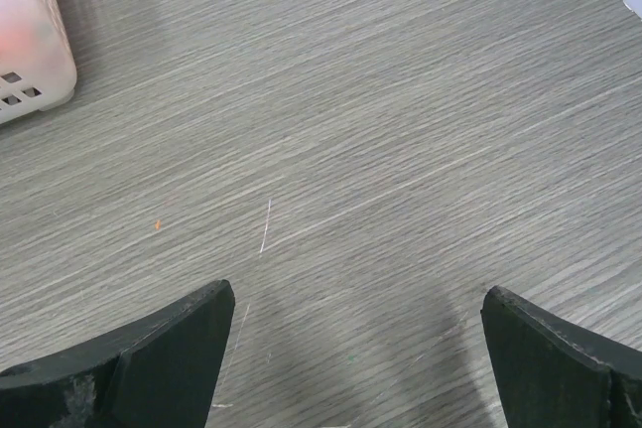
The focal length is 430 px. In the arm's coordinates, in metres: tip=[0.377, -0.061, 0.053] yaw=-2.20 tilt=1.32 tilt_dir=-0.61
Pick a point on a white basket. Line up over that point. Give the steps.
White basket: pixel (11, 60)
Going straight down, the gripper lands at: (363, 324)
Offset right in the image ≈ -0.157 m
Offset up in the image ≈ 0.112 m
Image right, in the arm's axes = (cos(yaw), sin(yaw)) = (cos(-2.20), sin(-2.20)) = (-0.589, -0.808)
Image up, in the arm's axes = (-sin(yaw), cos(yaw)) = (0.808, -0.589)
Move = offset right × image right + offset up × image up = -0.157 × (-0.589, -0.808) + 0.112 × (0.808, -0.589) = (0.183, 0.061) m
Goal = tip + move = (0.377, -0.061) + (0.183, 0.061) = (0.560, 0.000) m
Distance to move = √(0.183² + 0.061²) = 0.193 m
Lined up before moving (within 0.02 m)? 0.193 ≥ 0.02, so no
